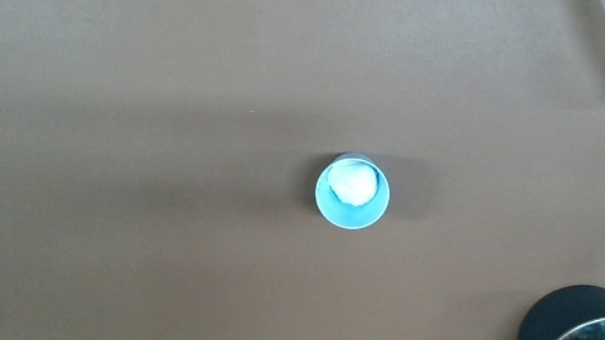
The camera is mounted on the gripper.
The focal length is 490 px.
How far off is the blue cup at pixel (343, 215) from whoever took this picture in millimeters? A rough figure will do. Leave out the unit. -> 543
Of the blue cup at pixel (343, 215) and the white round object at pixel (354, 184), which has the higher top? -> blue cup
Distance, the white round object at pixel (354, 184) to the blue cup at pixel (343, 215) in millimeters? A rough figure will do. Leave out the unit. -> 45
